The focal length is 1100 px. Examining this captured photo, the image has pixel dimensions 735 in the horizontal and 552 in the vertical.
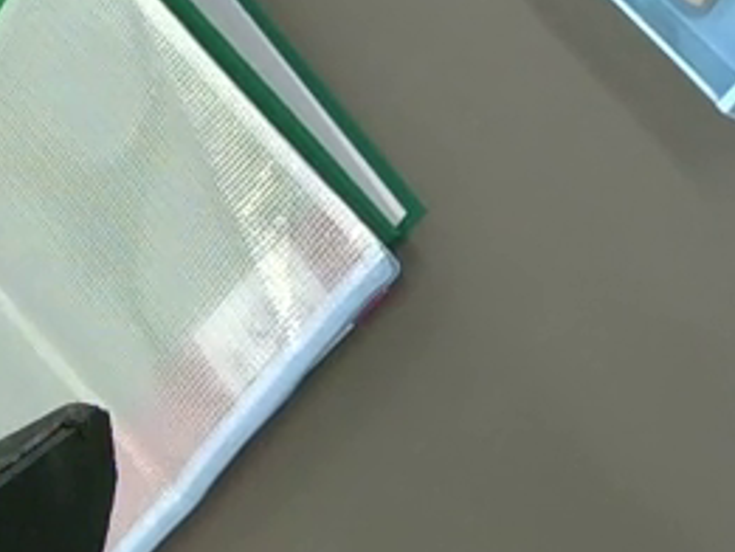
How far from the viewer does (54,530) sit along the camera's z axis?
0.427 feet

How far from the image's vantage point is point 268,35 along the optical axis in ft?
1.79

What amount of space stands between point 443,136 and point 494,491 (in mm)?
154

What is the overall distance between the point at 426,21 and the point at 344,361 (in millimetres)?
158

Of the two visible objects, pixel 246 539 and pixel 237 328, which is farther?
pixel 246 539

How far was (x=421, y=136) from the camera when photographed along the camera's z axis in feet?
1.60

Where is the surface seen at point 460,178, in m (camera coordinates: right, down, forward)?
(0.040, -0.042, 0.473)

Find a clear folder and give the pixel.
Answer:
(94, 226)

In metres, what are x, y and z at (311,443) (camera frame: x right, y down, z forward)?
(-0.026, 0.077, 0.509)

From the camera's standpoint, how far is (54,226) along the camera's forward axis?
1.775 feet

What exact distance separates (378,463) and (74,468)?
355mm

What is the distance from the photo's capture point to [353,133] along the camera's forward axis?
50.9 centimetres

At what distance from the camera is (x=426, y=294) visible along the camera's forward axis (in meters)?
0.48

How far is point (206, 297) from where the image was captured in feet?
1.64

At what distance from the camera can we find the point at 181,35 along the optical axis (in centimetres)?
49.6

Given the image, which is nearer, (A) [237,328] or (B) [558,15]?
(B) [558,15]
